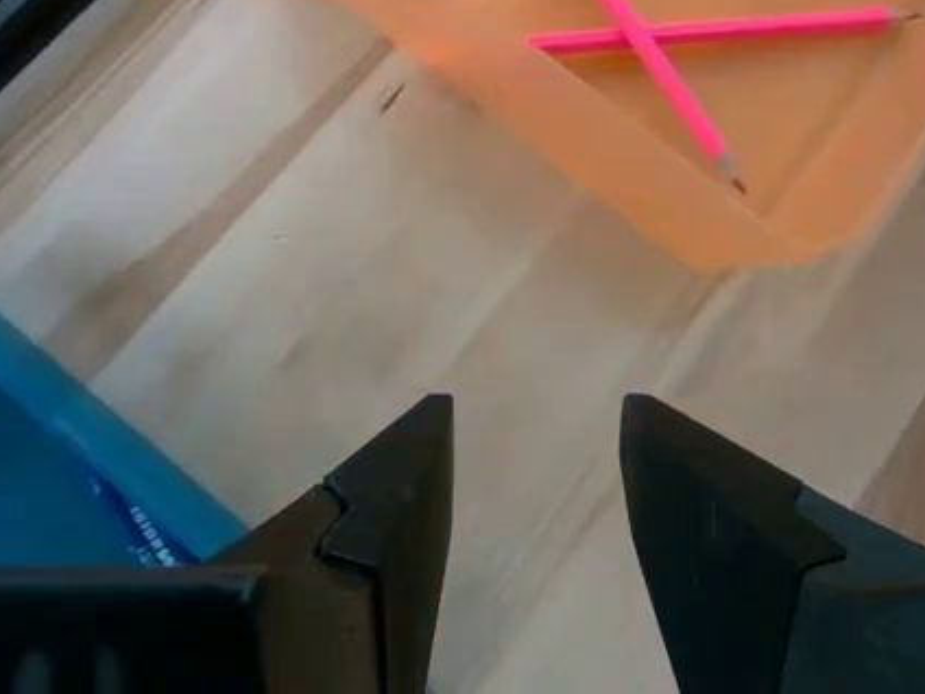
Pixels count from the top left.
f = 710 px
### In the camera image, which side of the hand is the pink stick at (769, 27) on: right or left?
right

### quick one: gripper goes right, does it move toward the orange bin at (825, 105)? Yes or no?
yes

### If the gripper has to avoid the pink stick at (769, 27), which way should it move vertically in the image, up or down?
down

